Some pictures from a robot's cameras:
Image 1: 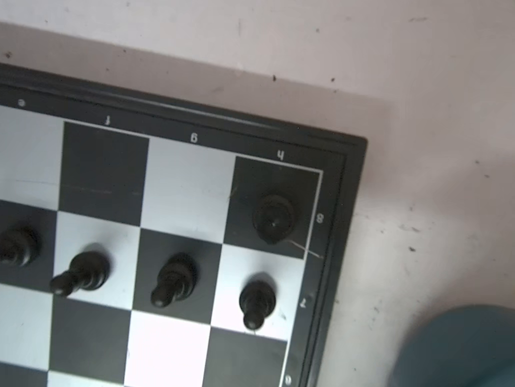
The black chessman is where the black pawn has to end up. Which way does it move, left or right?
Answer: right
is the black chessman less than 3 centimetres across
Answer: yes
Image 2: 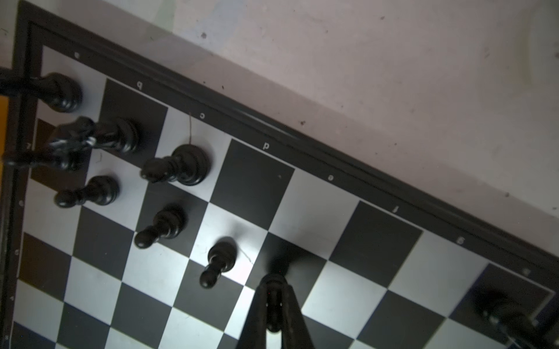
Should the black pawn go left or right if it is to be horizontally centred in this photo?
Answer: right
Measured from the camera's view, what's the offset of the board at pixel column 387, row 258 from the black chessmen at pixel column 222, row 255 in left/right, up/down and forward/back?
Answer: right by 8.8 centimetres / down by 0.1 centimetres / back by 0.1 centimetres
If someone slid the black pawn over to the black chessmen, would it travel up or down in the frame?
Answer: down
